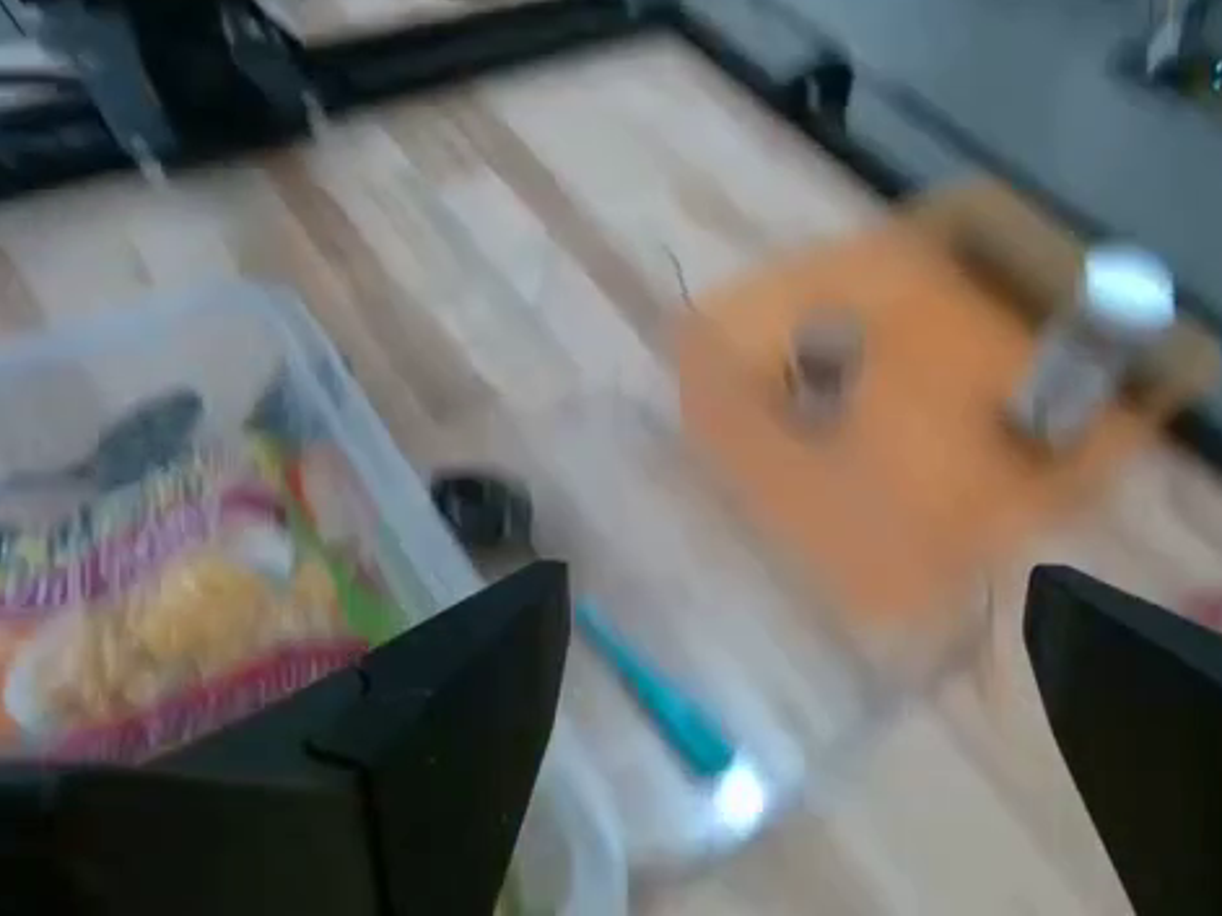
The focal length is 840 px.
Measured along its longest side, the white-capped bottle at 1116,317 is about 4 inches.
Along the camera's viewing axis, the white-capped bottle at 1116,317 is 16 inches out.
For the white-capped bottle at 1116,317, the width is 2 inches.
